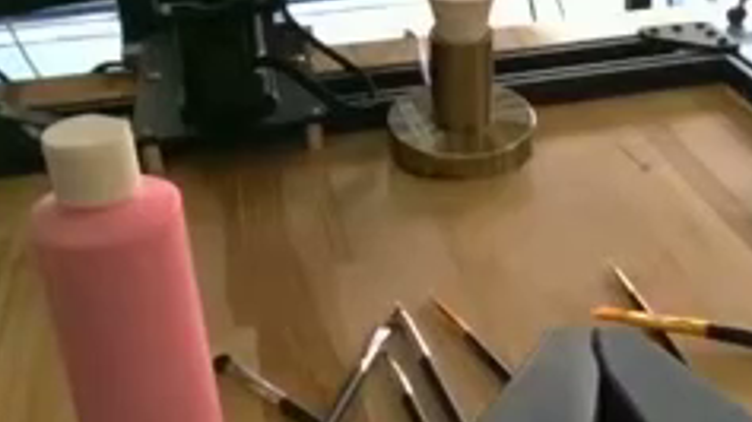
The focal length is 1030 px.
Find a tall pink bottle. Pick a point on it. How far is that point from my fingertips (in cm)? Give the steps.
Where the fingertips would meet: pixel (609, 362), depth ≈ 10.9 cm
Tall pink bottle: pixel (112, 249), depth ≈ 32.0 cm
Ahead = object depth - fingertip depth = 32.0 - 10.9 = 21.1 cm
Right of the fingertips ≈ -13.5 cm
Down from the fingertips ≈ 0.1 cm
Straight-line distance = √(ahead² + right² + down²) = √(21.1² + (-13.5)² + 0.1²) = 25.0 cm
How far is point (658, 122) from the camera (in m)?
0.718
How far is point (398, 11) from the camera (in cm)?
351.8
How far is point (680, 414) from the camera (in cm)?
8.2
